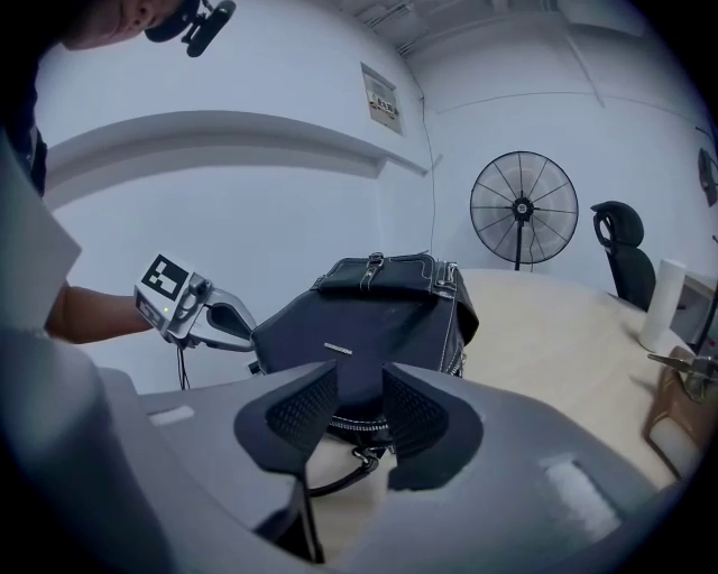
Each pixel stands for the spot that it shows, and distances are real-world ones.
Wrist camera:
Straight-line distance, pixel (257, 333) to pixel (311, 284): 70 cm.
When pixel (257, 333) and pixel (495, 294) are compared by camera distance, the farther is pixel (495, 294).
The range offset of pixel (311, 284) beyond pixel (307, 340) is 70 cm.
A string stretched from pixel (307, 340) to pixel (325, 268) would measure 78 cm.
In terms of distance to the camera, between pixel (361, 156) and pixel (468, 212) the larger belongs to pixel (468, 212).
